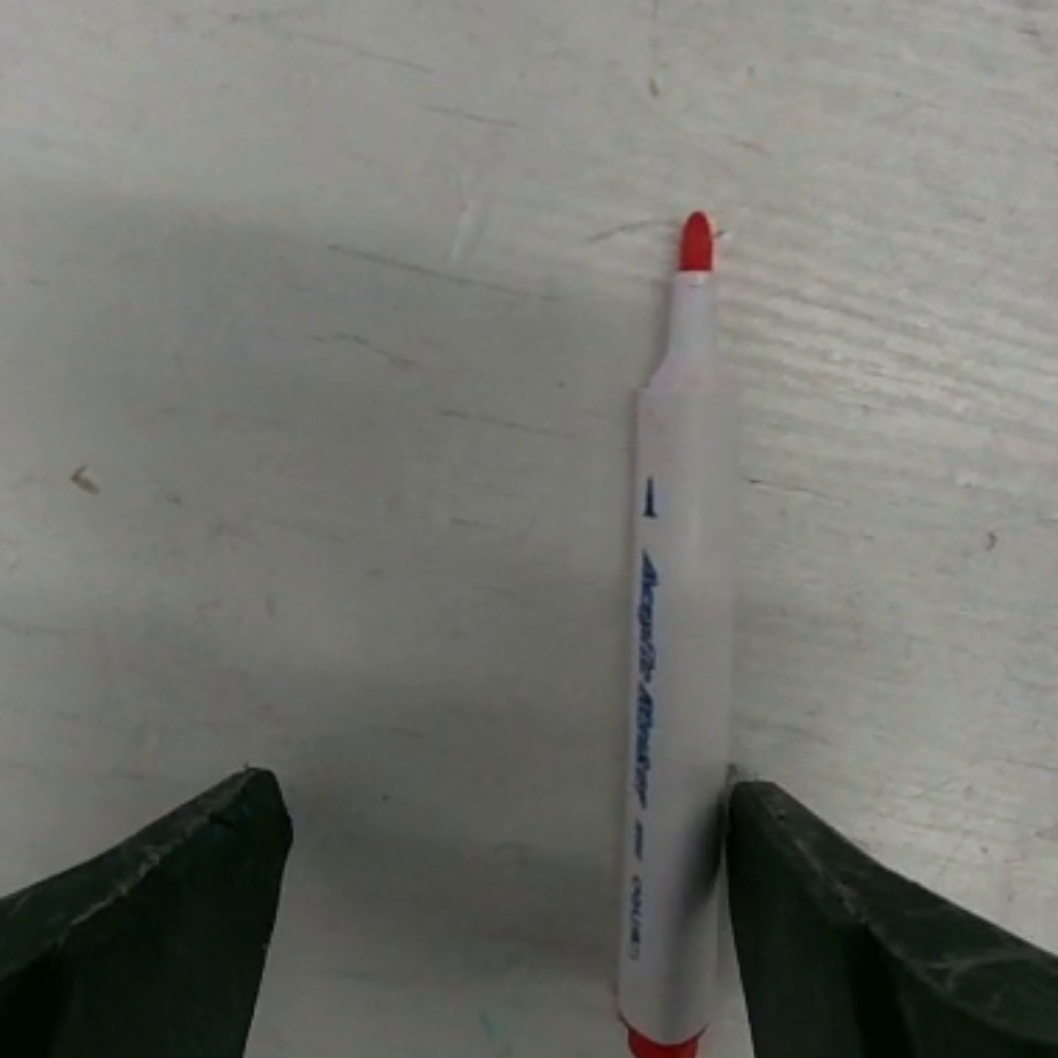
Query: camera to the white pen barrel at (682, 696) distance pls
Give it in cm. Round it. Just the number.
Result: 14
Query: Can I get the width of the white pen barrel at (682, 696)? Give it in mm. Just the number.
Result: 13
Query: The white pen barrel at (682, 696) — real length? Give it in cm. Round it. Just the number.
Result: 9
